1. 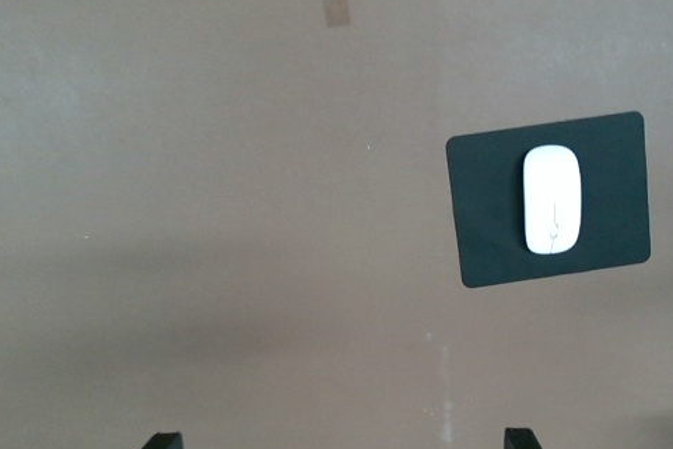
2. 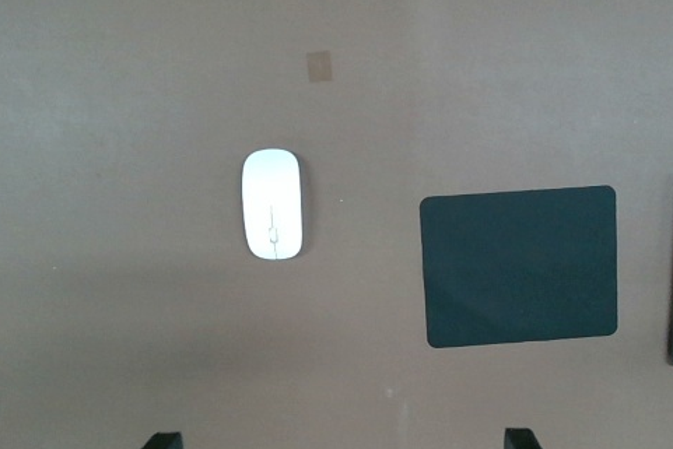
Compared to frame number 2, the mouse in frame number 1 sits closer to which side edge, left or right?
right
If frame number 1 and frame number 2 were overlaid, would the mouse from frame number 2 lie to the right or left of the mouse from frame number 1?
left
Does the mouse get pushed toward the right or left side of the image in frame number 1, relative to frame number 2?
right
